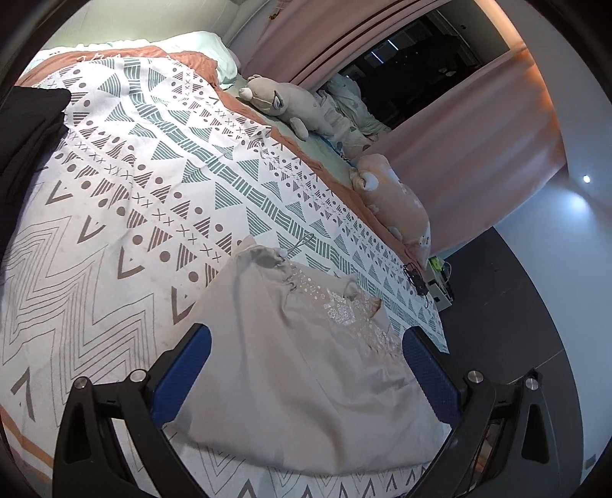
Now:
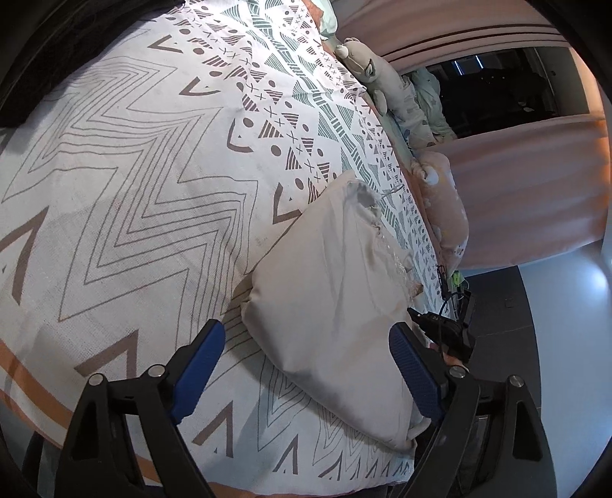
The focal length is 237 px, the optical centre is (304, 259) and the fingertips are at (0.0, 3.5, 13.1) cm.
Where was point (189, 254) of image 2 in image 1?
[116, 371]
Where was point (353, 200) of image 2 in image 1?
[249, 270]
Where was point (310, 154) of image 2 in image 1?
[206, 237]
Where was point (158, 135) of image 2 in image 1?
[70, 292]
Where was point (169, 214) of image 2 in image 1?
[94, 349]
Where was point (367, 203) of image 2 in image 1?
[271, 264]
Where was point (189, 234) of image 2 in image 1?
[111, 357]
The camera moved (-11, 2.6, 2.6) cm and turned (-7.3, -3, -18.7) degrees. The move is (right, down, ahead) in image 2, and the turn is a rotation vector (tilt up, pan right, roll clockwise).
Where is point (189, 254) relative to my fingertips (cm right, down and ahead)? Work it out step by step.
In image 1: (116, 371)
Lens distortion: too large to triangulate
Depth by eye ≈ 13.2 cm
Right of the camera ≈ -7.0 cm
Down from the camera ≈ -0.3 cm
From the fingertips = (right, down, depth) - fingertips = (-7.0, -0.3, 13.2) - (0.0, 3.5, 13.1) = (-7.0, -3.8, 0.1) cm
Is that point where the fingertips would close? no
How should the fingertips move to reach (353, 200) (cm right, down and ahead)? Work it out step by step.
In image 1: (249, 270)
Lens distortion: small
Without the rotation = (249, 270) rotated by (7.3, 3, 18.7) degrees = (266, 224)
Shift in x = 266 - 353 = -87 px
Pixels from centre = 266 - 304 = -38 px
Depth = (focal length · move right - pixels from centre · move ahead) / shift = (237 · (-11) - (-38) · 2.6) / (-87) = (-2607 - (-98.8)) / (-87) = -2508.2 / (-87) = 28.8 cm
Right of the camera ≈ 6.2 cm
Down from the camera ≈ -7.5 cm
From the fingertips = (right, down, depth) - fingertips = (6.2, -7.5, 28.8) - (0.0, 3.5, 13.1) = (6.2, -11.0, 15.7) cm
Is that point where the fingertips would close? no
